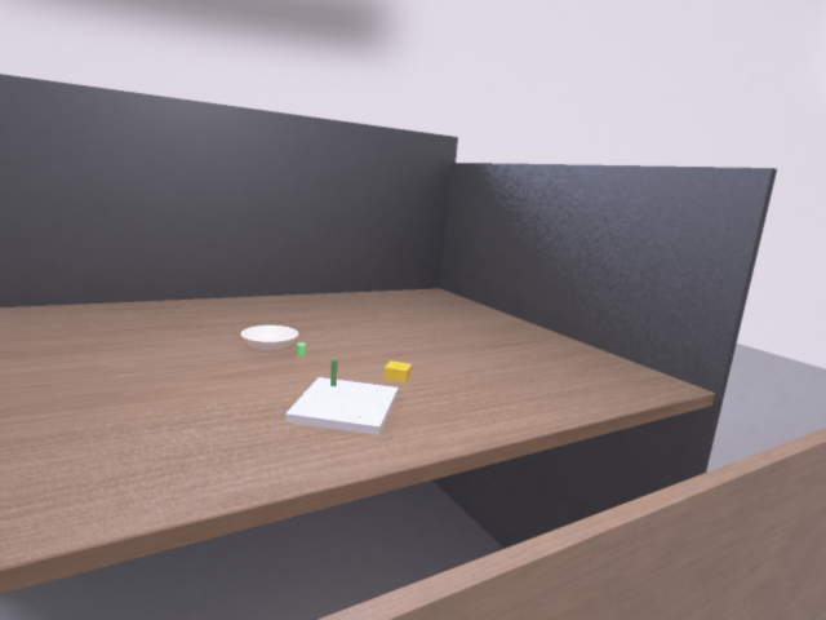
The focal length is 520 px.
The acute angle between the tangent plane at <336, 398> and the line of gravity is 90°.
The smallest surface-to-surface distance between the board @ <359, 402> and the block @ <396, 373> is 6.9 centimetres.
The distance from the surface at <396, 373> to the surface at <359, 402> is 16.1 centimetres.
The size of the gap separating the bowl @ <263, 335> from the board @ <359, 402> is 17.8 centimetres.
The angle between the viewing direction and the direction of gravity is 76°.
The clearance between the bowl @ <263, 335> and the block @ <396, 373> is 22.9 centimetres.
